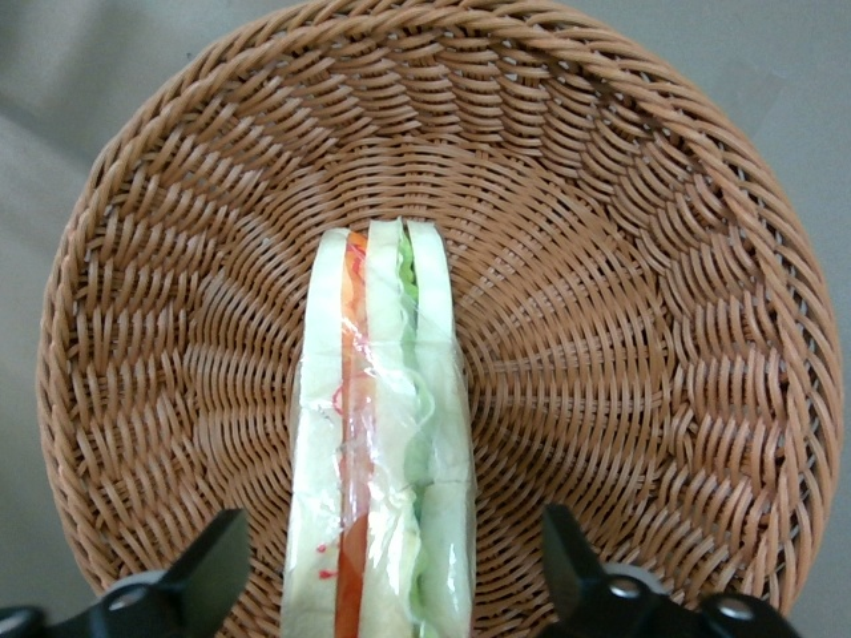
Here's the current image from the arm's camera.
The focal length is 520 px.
How much should the end effector move right or left, up or down, and forward or back to get to the sandwich?
left 0.1 cm, up 2.3 cm, back 1.5 cm
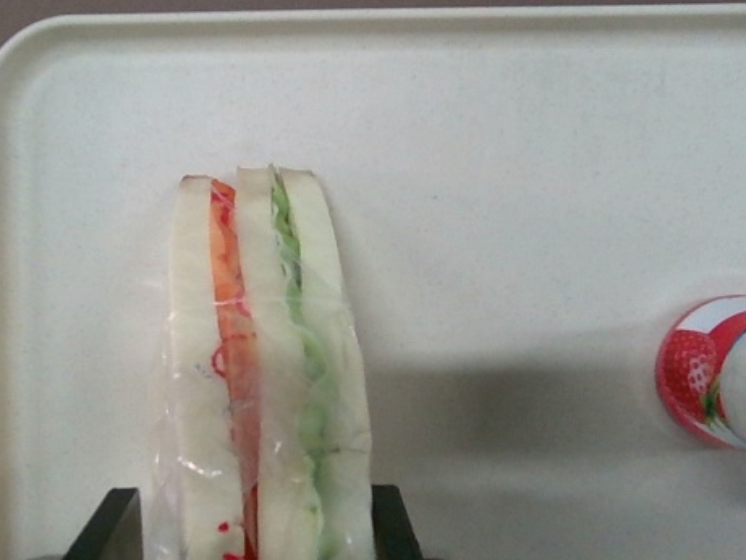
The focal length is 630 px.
How much should the end effector move right or left, up or down, and forward or back to get to the sandwich seen at (258, 403)?
right 0.4 cm, up 2.8 cm, back 1.6 cm
